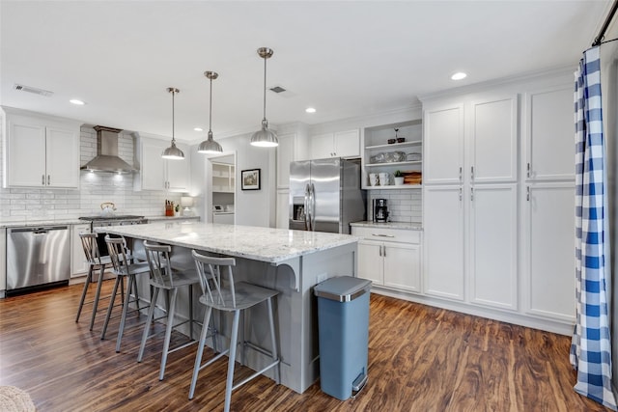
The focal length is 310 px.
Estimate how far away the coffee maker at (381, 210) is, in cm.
441.2
